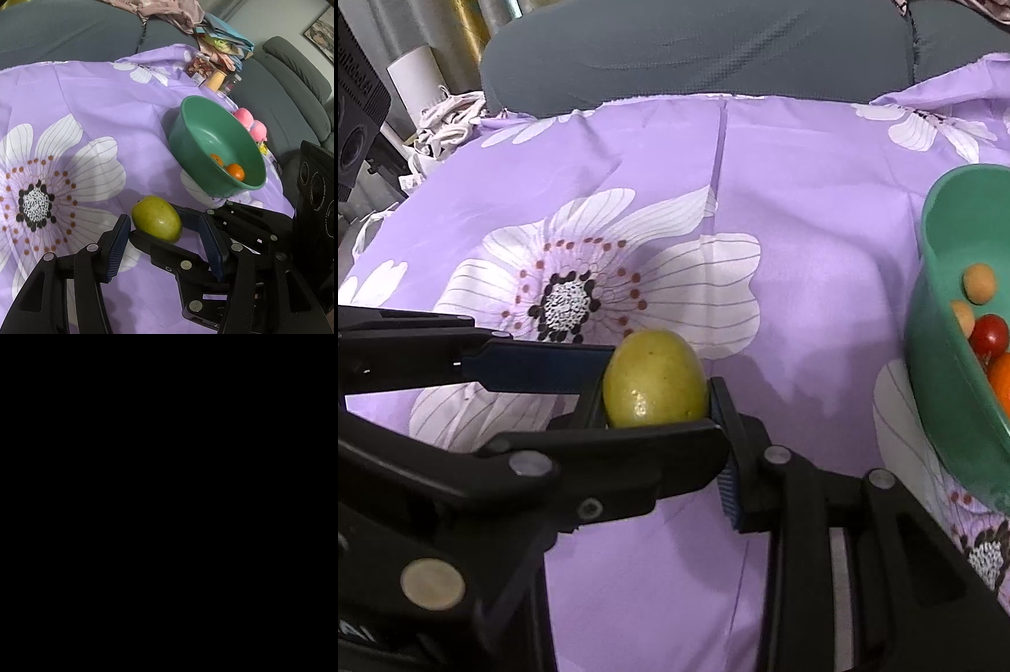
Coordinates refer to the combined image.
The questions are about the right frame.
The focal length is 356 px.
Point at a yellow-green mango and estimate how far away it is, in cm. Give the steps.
Location: (656, 381)
Edge pixels: (602, 381), (705, 373)
Span in the image = sqrt((705 - 602)^2 + (381 - 373)^2) = 103 px
True span: about 3.1 cm
Depth = focal length * true span / span in the image = 356 * 3.1 / 103 = 10.7 cm
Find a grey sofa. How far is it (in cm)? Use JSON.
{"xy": [704, 36], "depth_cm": 41.4}
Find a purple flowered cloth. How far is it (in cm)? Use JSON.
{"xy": [802, 199], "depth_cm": 25.2}
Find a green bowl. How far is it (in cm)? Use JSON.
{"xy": [946, 383], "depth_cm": 10.0}
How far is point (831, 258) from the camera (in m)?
0.18
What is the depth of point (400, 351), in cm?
9.1
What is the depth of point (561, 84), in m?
0.52
